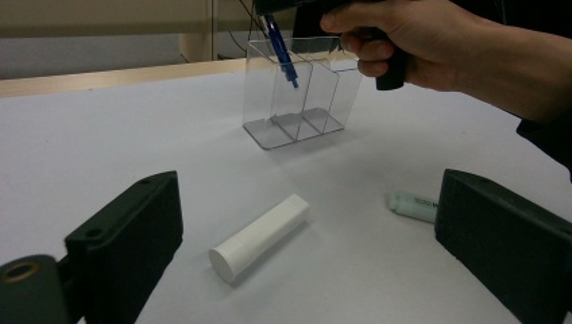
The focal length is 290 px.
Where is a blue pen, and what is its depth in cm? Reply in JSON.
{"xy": [274, 37], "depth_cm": 27.3}
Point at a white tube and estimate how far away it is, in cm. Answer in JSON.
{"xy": [232, 255], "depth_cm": 19.7}
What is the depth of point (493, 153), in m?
0.403
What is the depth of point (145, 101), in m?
0.370
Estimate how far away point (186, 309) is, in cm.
18.8
